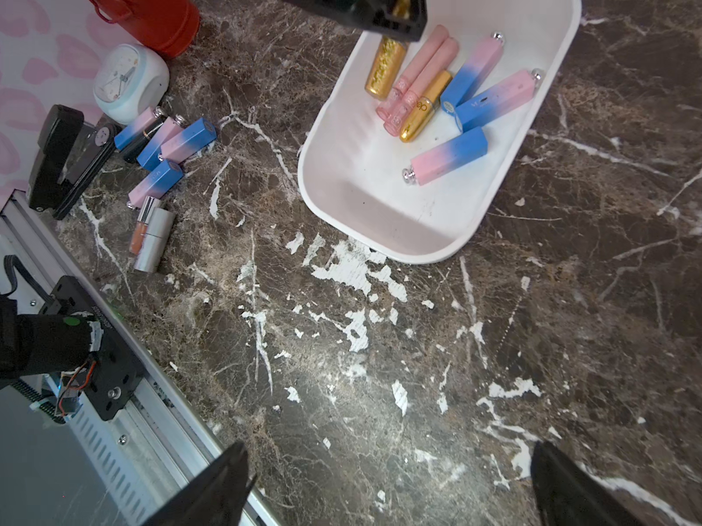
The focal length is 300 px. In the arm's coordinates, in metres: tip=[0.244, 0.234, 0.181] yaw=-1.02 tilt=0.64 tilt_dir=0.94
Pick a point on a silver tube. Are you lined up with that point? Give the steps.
Silver tube: pixel (155, 239)
Where the gripper would land, going straight down: (443, 349)
Error right in the image ~ -0.340 m
Error up in the image ~ 0.107 m
Image right, in the arm's axes = (cos(yaw), sin(yaw)) = (cos(-1.02), sin(-1.02)) = (0.523, -0.852)
Image up, in the arm's axes = (-sin(yaw), cos(yaw)) = (0.852, 0.523)
Move = error right * image right + error up * image up = -0.340 * (0.523, -0.852) + 0.107 * (0.852, 0.523) = (-0.087, 0.346) m
New position = tip + move = (0.244, 0.234) + (-0.087, 0.346) = (0.157, 0.580) m
Distance to move = sqrt((-0.087)**2 + 0.346**2) = 0.357 m
Lined up (within 0.02 m)? 0.357 >= 0.02, so no
